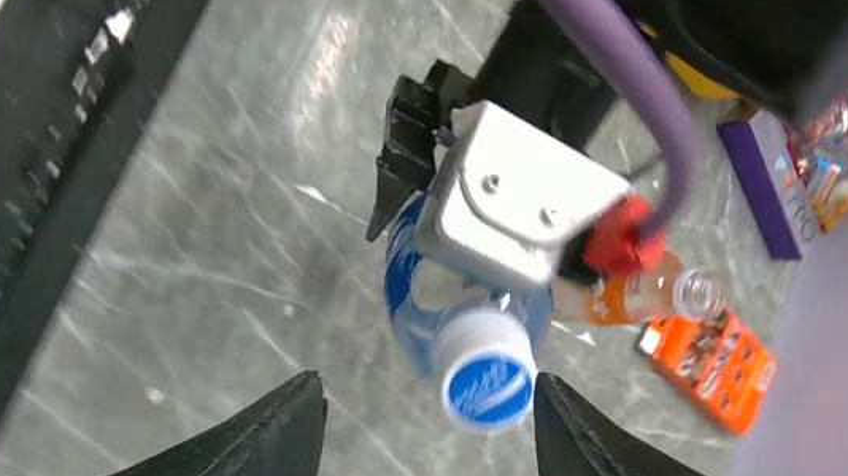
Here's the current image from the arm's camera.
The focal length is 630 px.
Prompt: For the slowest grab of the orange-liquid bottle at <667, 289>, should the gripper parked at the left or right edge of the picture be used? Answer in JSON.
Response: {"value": "left"}

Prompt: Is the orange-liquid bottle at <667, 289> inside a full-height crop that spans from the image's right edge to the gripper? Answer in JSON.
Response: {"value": "yes"}

